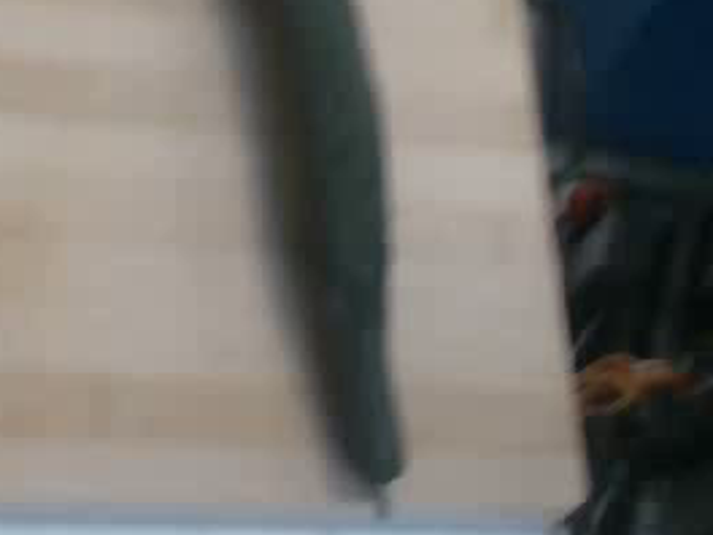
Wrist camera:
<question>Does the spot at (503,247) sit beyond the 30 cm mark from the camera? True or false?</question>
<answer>True</answer>
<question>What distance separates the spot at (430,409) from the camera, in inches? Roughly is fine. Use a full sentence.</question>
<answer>Looking through the camera, the spot at (430,409) is about 23 in away.</answer>
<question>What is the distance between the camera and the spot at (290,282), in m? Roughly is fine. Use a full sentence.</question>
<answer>From the viewpoint of this photo, the spot at (290,282) is 0.58 m away.</answer>
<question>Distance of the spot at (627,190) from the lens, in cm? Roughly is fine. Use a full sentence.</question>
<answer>Along the camera's viewing axis, the spot at (627,190) is 102 cm out.</answer>
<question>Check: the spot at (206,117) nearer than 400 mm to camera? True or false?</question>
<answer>False</answer>
